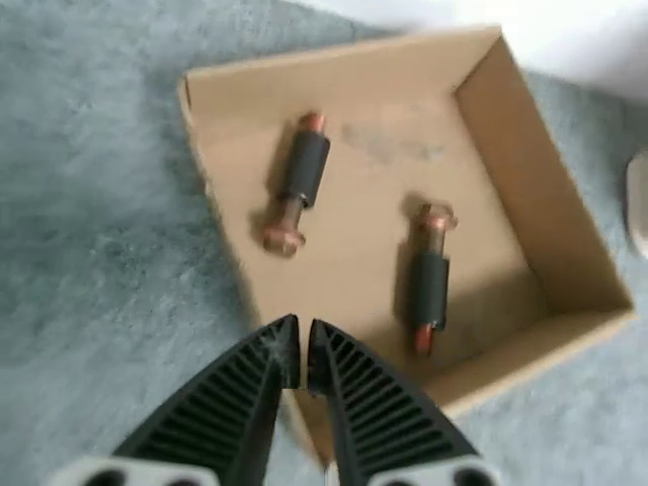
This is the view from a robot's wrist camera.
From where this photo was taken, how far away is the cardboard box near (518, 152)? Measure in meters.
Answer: It's about 0.231 m away.
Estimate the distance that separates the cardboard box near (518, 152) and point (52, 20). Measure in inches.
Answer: Best guess: 9.1 in.
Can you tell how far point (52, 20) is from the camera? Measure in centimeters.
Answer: 21.1 cm, roughly.
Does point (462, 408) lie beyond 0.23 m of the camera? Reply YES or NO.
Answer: NO.
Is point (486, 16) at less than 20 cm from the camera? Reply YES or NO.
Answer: NO.
